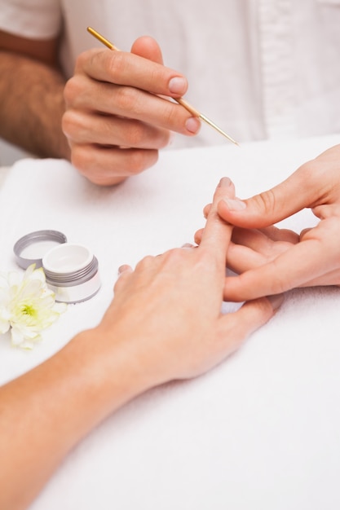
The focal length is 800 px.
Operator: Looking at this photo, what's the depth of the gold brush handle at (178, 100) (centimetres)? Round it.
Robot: 66 cm
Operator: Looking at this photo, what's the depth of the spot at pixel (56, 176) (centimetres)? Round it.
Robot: 76 cm
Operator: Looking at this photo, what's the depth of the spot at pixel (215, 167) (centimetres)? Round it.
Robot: 74 cm
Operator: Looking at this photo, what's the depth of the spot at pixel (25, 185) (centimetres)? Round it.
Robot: 74 cm
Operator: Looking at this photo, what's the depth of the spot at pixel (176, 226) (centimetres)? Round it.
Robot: 68 cm
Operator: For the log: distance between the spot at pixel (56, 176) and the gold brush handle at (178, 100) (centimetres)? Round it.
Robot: 16 cm
